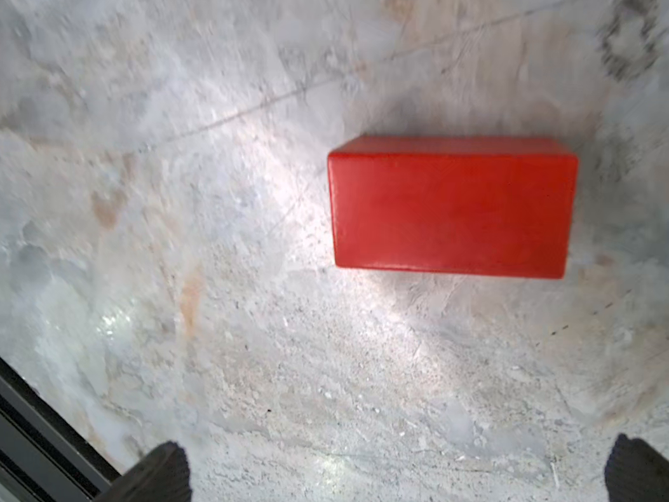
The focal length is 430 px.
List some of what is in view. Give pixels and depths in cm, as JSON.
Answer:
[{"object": "marble-patterned tabletop", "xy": [100, 74], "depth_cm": 15.0}, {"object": "red block", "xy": [452, 206], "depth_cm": 10.4}]

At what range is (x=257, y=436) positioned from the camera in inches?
7.08

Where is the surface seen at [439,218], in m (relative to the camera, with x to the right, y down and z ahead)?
(0.027, -0.008, 0.106)

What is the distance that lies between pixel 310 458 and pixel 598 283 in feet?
0.412

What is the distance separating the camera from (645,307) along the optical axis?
0.124 metres

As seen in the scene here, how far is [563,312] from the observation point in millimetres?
132

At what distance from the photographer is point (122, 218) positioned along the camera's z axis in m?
0.165

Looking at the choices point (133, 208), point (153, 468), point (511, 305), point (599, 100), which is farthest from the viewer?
point (133, 208)

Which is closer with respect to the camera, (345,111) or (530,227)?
(530,227)

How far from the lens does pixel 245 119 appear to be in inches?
5.56

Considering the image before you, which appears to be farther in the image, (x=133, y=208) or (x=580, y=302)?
(x=133, y=208)

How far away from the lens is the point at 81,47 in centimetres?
14.9

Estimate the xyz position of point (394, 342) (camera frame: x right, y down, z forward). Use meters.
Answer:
(0.022, 0.030, 0.151)

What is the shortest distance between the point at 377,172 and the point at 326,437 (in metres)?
0.109

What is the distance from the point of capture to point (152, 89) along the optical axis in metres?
0.146

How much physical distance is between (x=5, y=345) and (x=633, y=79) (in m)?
0.252

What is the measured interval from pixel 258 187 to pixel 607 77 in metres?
0.109

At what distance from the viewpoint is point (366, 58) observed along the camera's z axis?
0.125 meters
